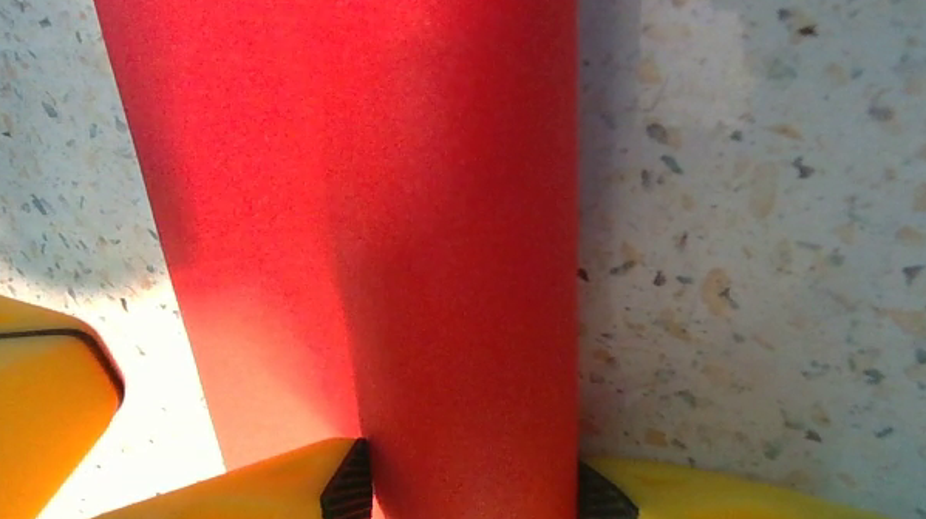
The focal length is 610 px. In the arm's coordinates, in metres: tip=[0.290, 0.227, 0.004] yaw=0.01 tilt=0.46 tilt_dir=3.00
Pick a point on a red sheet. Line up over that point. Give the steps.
Red sheet: at (342, 42)
Going straight down, the gripper lands at: (479, 467)
Offset right in the picture ≈ -0.009 m
Offset up in the picture ≈ 0.063 m
Picture right, in the arm's axes = (cos(yaw), sin(yaw)) = (cos(0.01), sin(0.01)) = (1.000, 0.010)
Picture up, in the arm's axes = (-sin(yaw), cos(yaw)) = (-0.010, 1.000)
Move = offset right * picture right + offset up * picture up = -0.009 * (1.000, 0.010) + 0.063 * (-0.010, 1.000) = (-0.010, 0.063) m
New position = tip + move = (0.290, 0.227) + (-0.010, 0.063) = (0.280, 0.290) m
Length of the move = sqrt((-0.010)^2 + 0.063^2) = 0.064 m
Lined up already (within 0.02 m)? 0.064 >= 0.02, so no
